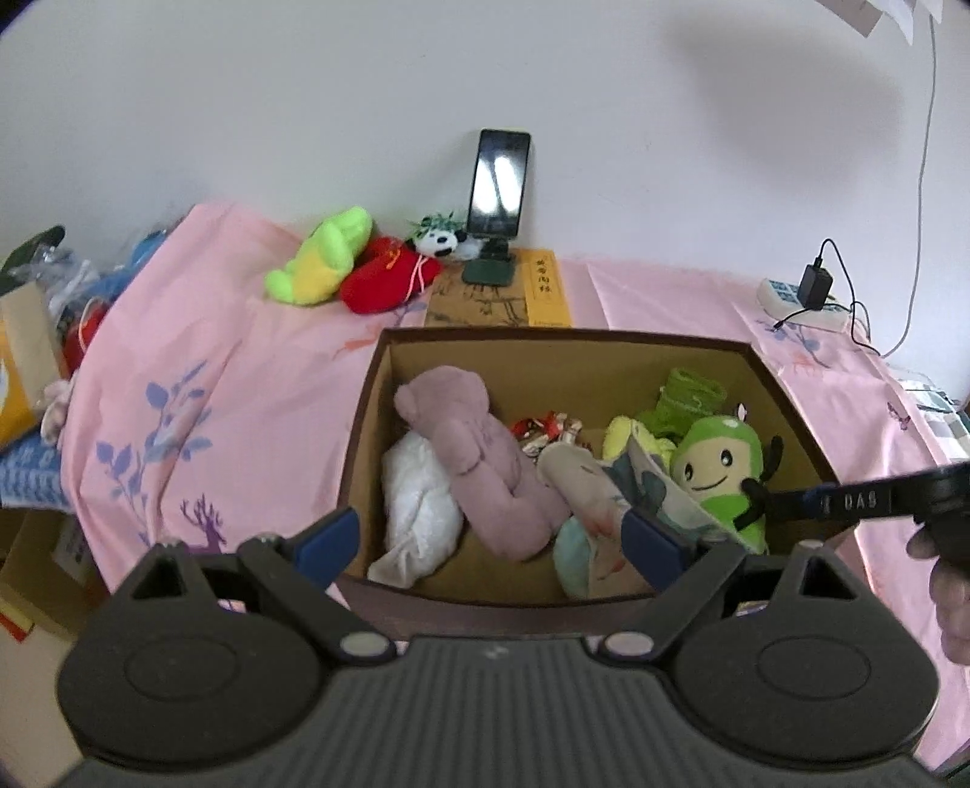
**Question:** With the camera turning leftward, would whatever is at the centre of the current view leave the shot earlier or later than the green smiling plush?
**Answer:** Later

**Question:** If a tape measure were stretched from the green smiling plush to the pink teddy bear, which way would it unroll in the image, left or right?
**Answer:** Left

